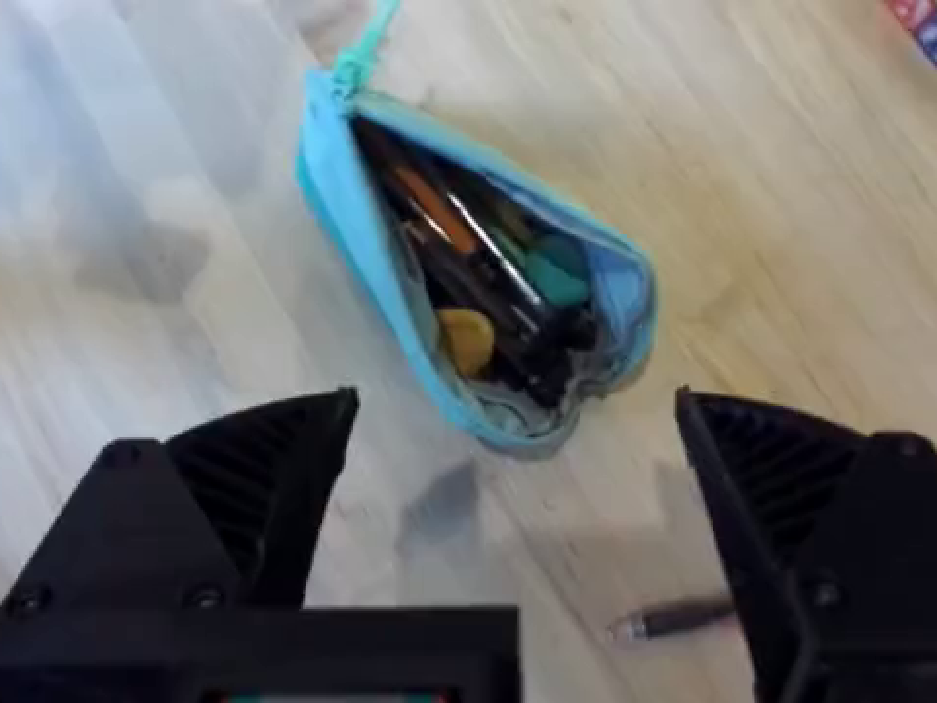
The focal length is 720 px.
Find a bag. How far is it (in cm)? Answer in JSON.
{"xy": [494, 411], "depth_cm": 34.0}
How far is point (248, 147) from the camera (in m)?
0.433
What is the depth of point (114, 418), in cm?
40.5
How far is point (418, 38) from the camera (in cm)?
44.4
